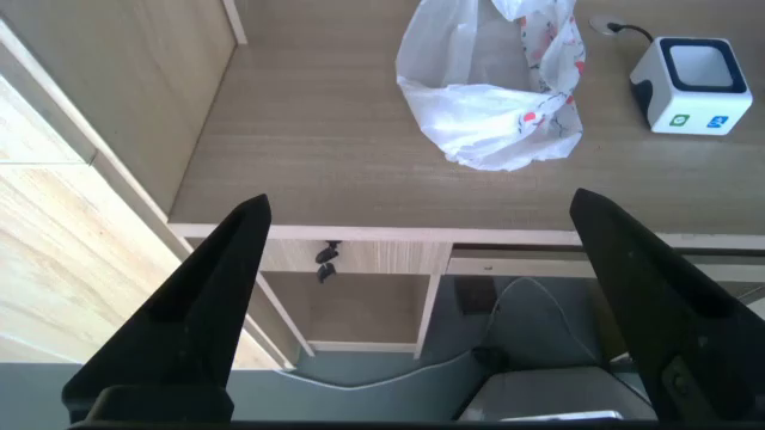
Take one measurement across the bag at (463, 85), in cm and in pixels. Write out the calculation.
Actual size ≈ 20.9 cm
Endpoints: (399, 85), (575, 85)
Size in pixels = 575 − 399 = 176 px
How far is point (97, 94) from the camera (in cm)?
31.9
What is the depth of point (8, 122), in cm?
28.3
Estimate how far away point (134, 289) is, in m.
0.546
